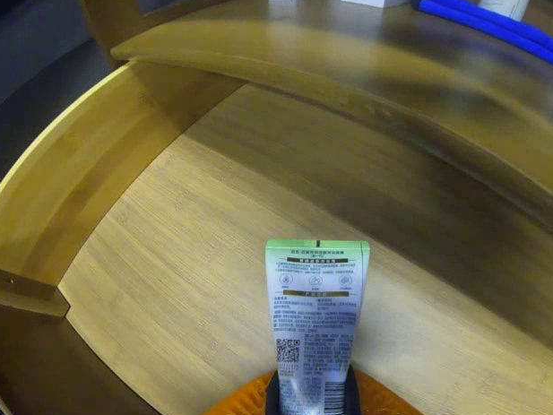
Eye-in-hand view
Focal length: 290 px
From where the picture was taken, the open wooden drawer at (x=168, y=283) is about 7 inches away.
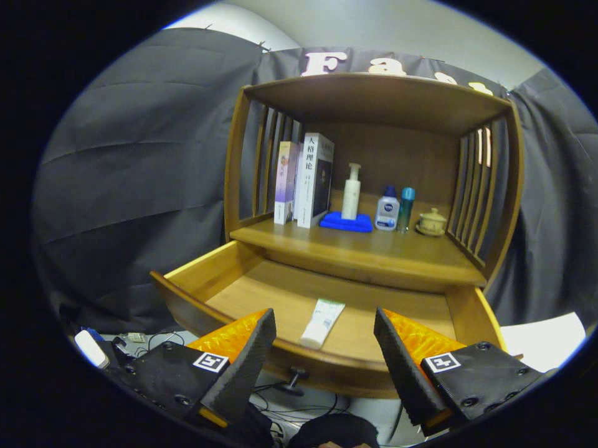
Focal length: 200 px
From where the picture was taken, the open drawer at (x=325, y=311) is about 13 inches away.
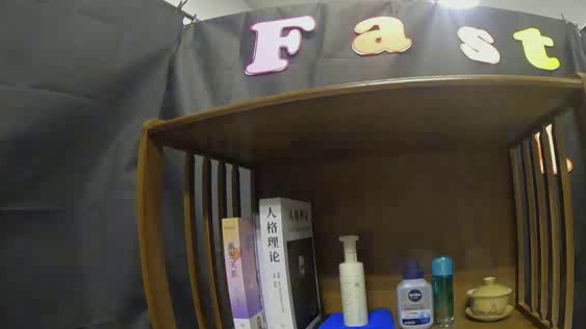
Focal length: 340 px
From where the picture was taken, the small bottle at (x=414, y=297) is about 18 inches away.
